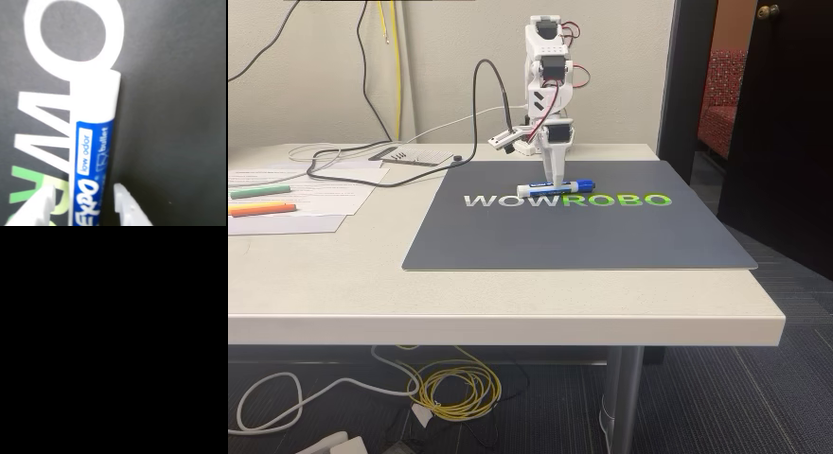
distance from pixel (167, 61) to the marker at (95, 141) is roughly four centimetres
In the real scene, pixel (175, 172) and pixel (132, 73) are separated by six centimetres, point to point.
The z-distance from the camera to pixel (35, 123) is eight centimetres.
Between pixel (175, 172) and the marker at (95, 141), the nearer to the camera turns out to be the marker at (95, 141).
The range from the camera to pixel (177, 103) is seven centimetres.
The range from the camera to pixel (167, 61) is seven centimetres.
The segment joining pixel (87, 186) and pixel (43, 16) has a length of seven centimetres.
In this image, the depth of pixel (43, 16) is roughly six centimetres.
